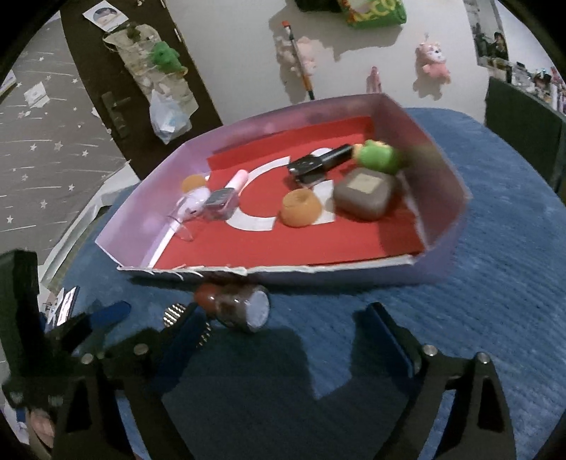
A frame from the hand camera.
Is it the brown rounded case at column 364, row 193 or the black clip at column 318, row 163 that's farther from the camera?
the black clip
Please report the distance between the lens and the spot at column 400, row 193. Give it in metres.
roughly 0.167m
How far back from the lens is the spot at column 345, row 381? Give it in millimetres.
roughly 97mm
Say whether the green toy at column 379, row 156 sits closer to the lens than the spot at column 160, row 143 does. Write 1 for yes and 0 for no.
1
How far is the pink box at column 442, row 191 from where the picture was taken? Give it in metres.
roughly 0.094m
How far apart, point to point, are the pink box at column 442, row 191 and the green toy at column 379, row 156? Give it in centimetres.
roughly 8.6cm
